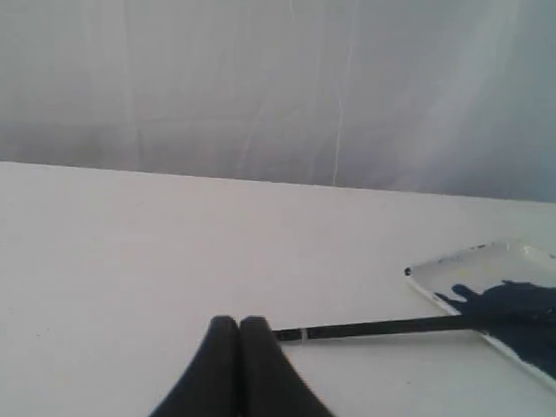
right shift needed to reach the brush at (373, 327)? yes
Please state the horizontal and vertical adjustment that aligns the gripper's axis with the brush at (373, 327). 120 millimetres right, 165 millimetres down
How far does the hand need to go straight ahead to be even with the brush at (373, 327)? 268 millimetres
